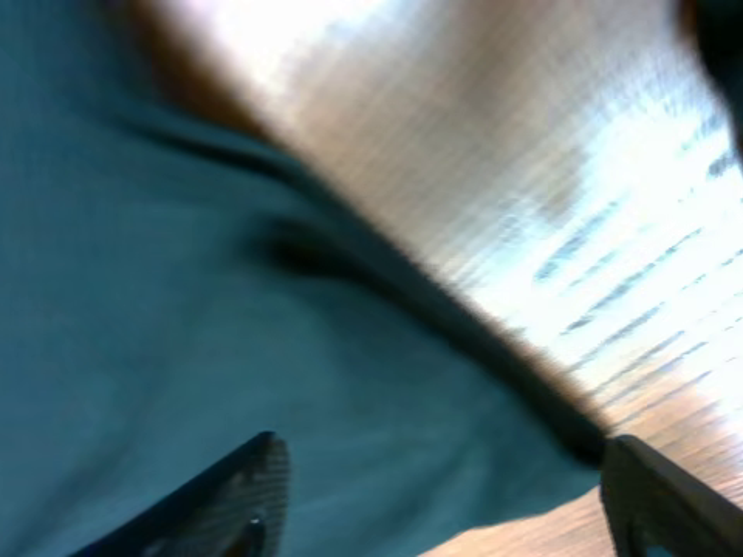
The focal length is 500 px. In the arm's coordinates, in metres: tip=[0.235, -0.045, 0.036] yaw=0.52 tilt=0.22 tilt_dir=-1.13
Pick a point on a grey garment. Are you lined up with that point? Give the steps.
Grey garment: at (192, 314)
Spot straight below the gripper: (448, 301)
Error right in the picture ≈ -0.071 m
Error up in the picture ≈ -0.008 m
Picture right, in the arm's axes = (cos(yaw), sin(yaw)) = (cos(0.52), sin(0.52)) = (0.868, 0.497)
Picture up, in the arm's axes = (-sin(yaw), cos(yaw)) = (-0.497, 0.868)
Move = error right * picture right + error up * picture up = -0.071 * (0.868, 0.497) + (-0.008) * (-0.497, 0.868) = (-0.058, -0.042) m
Target = tip + move = (0.235, -0.045) + (-0.058, -0.042) = (0.177, -0.087) m
Distance to move = sqrt((-0.058)^2 + (-0.042)^2) = 0.072 m
Lined up (within 0.02 m)? 0.072 >= 0.02, so no
